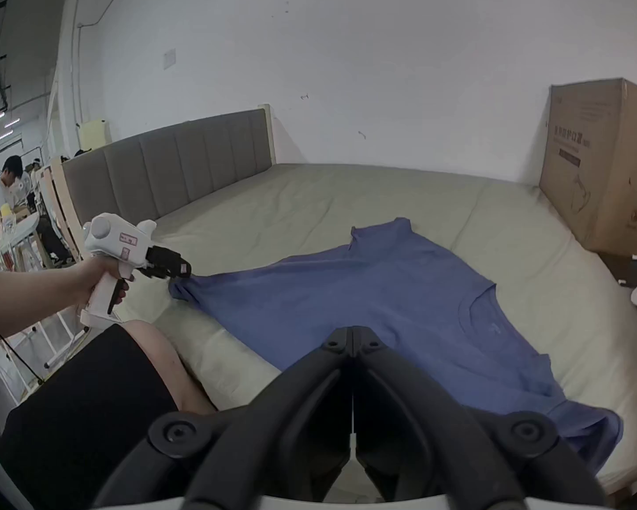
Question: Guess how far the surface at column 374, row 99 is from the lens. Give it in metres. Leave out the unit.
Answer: 1.055

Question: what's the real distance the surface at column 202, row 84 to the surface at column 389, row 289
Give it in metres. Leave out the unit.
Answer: 1.981

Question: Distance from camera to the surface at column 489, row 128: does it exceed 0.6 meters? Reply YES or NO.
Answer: YES

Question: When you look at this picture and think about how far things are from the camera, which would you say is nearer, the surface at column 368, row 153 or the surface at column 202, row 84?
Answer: surface at column 368, row 153

